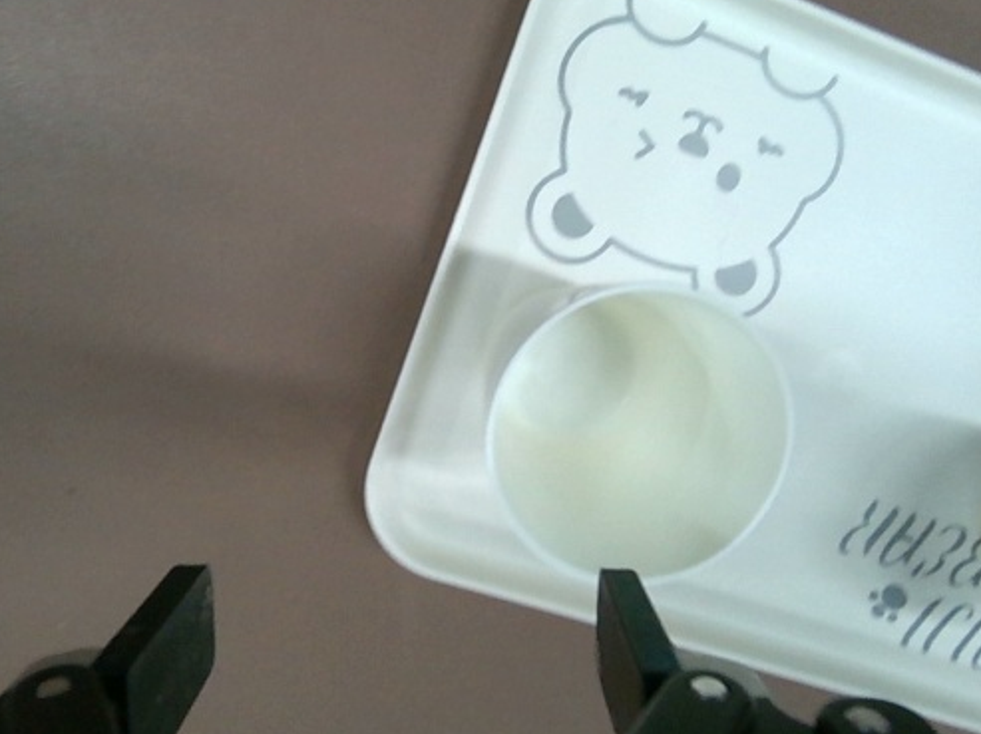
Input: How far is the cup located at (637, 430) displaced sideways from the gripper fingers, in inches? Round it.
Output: It comes to 3 inches to the right.
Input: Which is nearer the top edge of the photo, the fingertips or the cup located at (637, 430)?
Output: The cup located at (637, 430) is nearer the top of the photo than the fingertips.
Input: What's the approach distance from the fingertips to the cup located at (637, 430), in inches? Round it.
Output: Approx. 4 inches.
